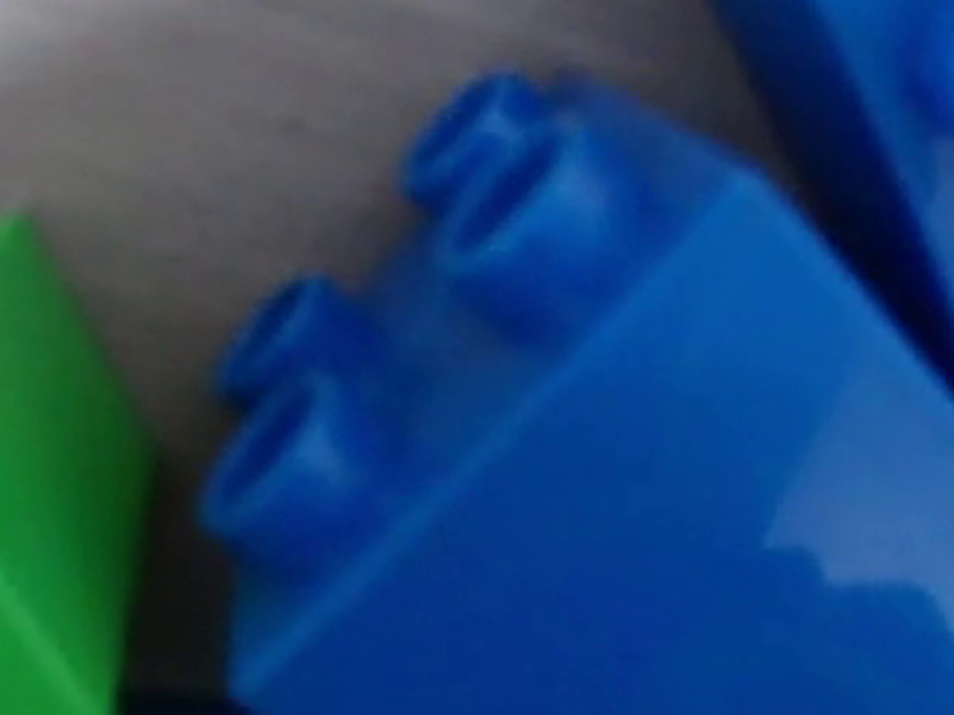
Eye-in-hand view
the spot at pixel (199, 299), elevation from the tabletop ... 0.0 inches
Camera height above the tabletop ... 2.9 inches
